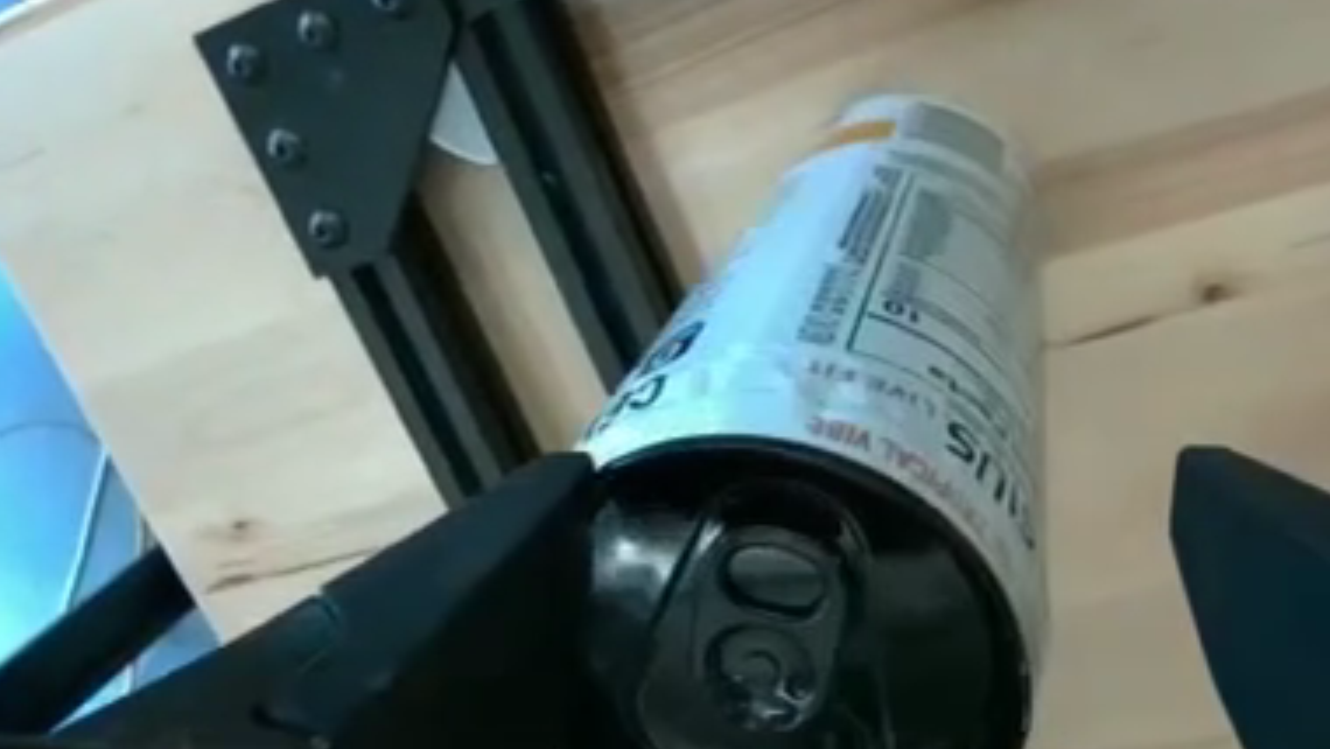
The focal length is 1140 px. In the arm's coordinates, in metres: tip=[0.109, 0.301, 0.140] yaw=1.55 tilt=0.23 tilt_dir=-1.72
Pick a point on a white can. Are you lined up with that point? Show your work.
White can: at (820, 582)
Spot straight below the gripper: (896, 506)
Offset right in the image ≈ -0.005 m
Offset up in the image ≈ -0.002 m
Image right, in the arm's axes = (cos(yaw), sin(yaw)) = (cos(1.55), sin(1.55)) = (0.021, 1.000)
Image up, in the arm's axes = (-sin(yaw), cos(yaw)) = (-1.000, 0.021)
Move = offset right · image right + offset up · image up = -0.005 · (0.021, 1.000) + (-0.002) · (-1.000, 0.021) = (0.002, -0.005) m
New position = tip + move = (0.109, 0.301) + (0.002, -0.005) = (0.111, 0.296) m
Length of the move = √(0.002² + (-0.005)²) = 0.005 m
Lined up (within 0.02 m)? 0.005 < 0.02, so yes
